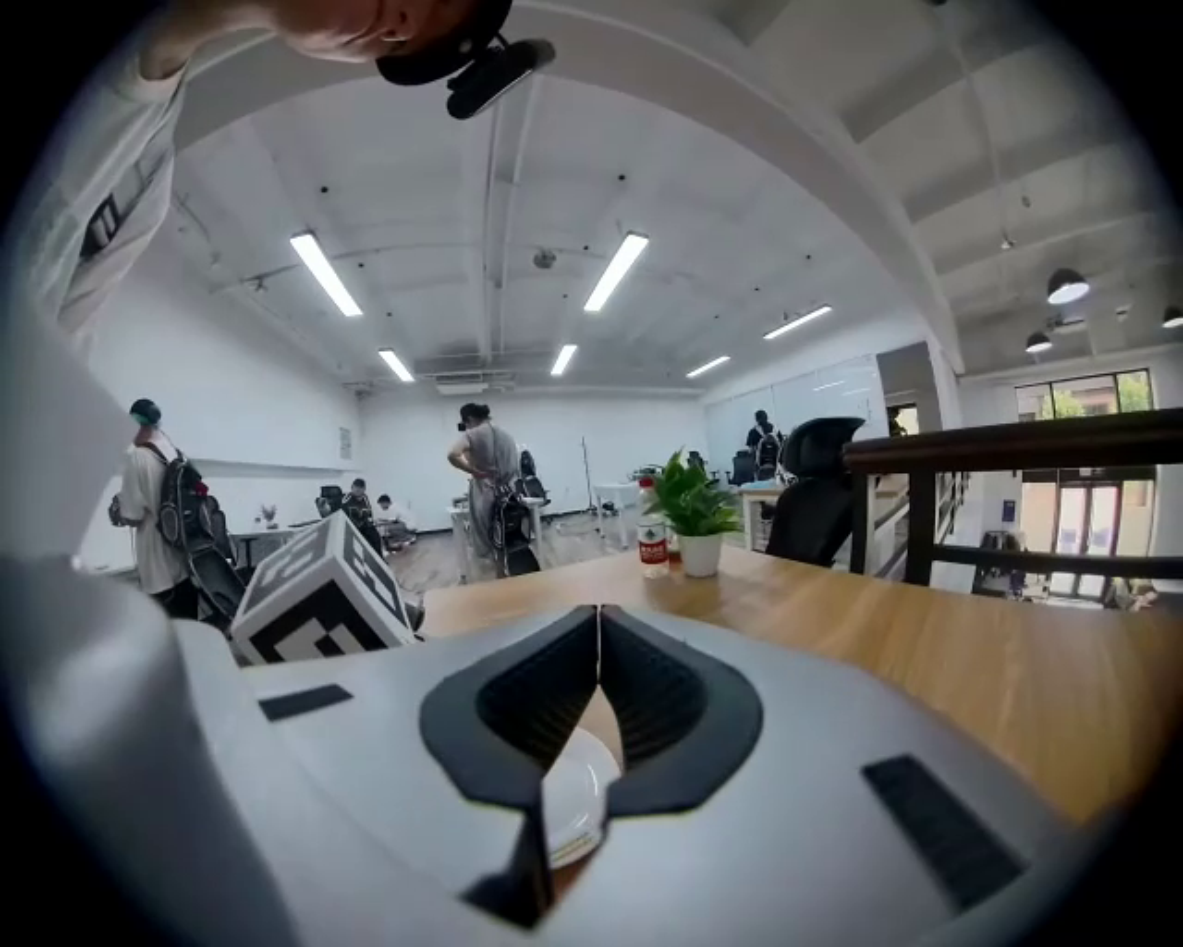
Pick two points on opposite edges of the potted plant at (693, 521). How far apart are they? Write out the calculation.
True size ≈ 19.2 cm
Edge pixels: (655, 486), (720, 546)
Size in pixels = √((720 − 655)² + (546 − 486)²) = 88 px
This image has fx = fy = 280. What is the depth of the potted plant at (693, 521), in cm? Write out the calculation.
Depth = focal length × true size / size in pixels = 280 × 19.2 / 88 = 61.1 cm
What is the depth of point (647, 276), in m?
3.527
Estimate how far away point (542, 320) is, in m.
4.372
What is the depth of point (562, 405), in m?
5.963
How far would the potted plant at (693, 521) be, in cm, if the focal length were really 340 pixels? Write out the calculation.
Depth = focal length × true size / size in pixels = 340 × 19.2 / 88 = 74.2 cm
